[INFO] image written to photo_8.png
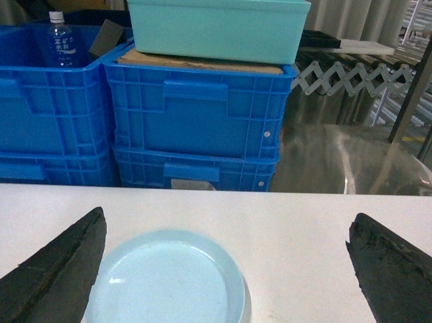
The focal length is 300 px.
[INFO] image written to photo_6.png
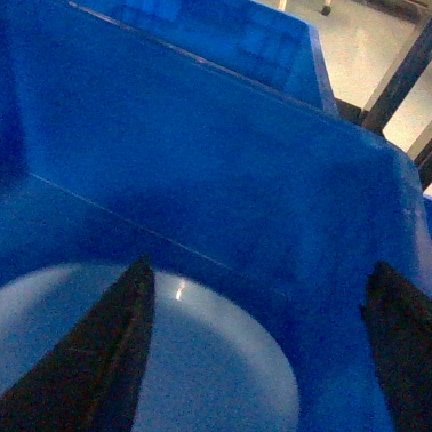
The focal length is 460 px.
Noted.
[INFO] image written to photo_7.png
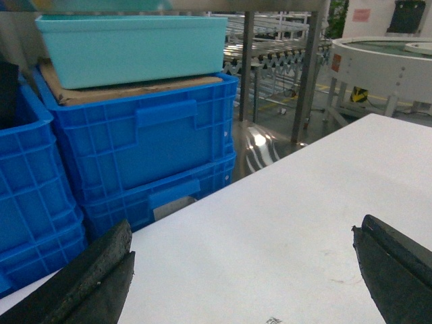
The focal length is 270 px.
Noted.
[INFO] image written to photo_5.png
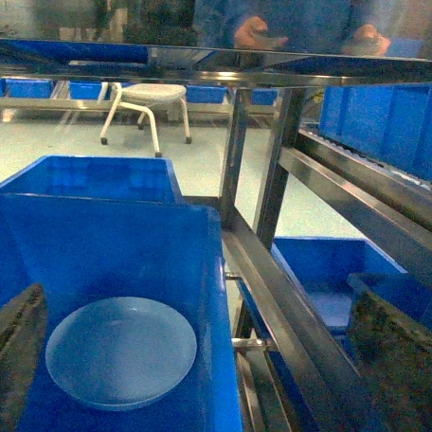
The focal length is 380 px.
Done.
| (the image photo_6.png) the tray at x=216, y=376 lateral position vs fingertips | left by 1cm |
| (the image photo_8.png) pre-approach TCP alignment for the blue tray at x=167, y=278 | left by 5cm; down by 25cm |
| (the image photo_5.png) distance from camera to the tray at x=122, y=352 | 49cm |
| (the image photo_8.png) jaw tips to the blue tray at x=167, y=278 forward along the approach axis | 16cm |
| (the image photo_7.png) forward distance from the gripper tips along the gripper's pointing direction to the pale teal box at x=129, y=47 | 41cm |
